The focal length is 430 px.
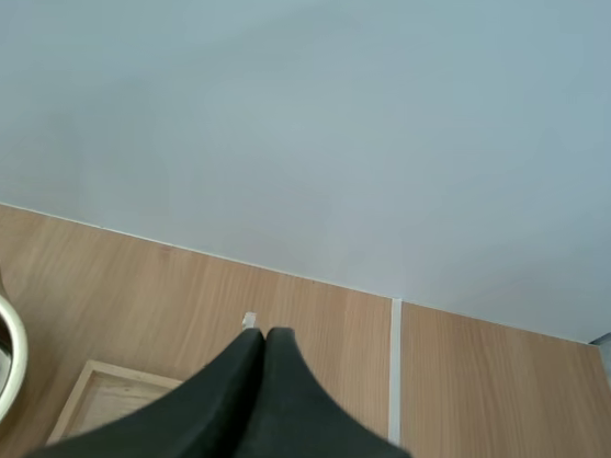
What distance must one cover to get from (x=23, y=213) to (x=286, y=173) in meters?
0.319

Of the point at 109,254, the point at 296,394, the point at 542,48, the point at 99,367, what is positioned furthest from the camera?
the point at 109,254

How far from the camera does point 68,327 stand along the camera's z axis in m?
0.415

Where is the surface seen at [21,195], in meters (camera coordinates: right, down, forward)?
(-0.305, -0.036, 0.460)

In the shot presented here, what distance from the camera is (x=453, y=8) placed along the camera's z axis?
239 mm

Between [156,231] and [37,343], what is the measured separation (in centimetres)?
15.4

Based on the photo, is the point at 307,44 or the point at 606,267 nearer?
the point at 307,44

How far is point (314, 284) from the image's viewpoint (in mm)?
497

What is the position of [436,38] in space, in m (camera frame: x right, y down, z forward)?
(0.079, -0.115, 0.254)

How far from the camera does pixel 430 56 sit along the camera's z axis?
0.263 m

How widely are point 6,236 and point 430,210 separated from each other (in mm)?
439

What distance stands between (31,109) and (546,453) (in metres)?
0.588

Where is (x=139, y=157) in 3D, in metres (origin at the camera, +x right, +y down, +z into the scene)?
(-0.147, -0.064, 0.381)

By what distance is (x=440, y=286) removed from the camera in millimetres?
469

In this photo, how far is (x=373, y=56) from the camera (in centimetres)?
27.0

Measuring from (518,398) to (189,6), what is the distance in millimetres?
491

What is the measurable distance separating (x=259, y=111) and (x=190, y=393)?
10.65 inches

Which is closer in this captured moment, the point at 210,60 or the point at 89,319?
the point at 210,60

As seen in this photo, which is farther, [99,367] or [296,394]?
[99,367]

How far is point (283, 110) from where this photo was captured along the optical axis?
0.314m

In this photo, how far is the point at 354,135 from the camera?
322mm

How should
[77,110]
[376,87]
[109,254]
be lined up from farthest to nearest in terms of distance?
[109,254]
[77,110]
[376,87]

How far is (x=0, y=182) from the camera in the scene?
44.7cm
